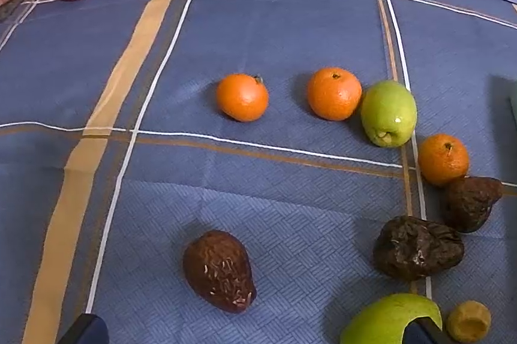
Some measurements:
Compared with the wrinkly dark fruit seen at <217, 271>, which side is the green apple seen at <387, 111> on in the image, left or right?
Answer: right
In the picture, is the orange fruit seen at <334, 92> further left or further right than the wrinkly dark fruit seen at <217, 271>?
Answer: right
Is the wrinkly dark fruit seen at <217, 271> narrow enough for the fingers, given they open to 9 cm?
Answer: yes
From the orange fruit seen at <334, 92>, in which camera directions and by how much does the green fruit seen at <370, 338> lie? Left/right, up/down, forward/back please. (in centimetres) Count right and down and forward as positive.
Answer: 0.2, 13.8, -6.9
